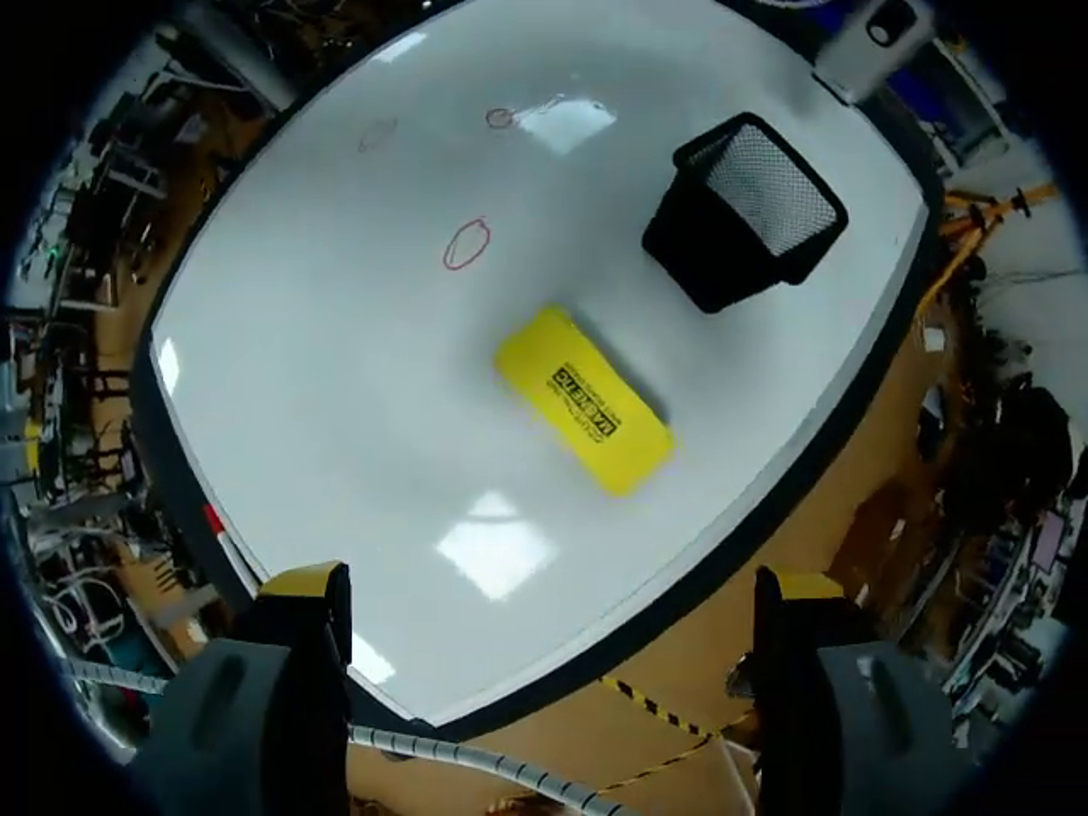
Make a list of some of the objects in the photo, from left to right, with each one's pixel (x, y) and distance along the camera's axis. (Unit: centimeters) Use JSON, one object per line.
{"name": "yellow whiteboard eraser", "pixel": [549, 362], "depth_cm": 19.9}
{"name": "black mesh pen holder", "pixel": [742, 215], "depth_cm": 12.4}

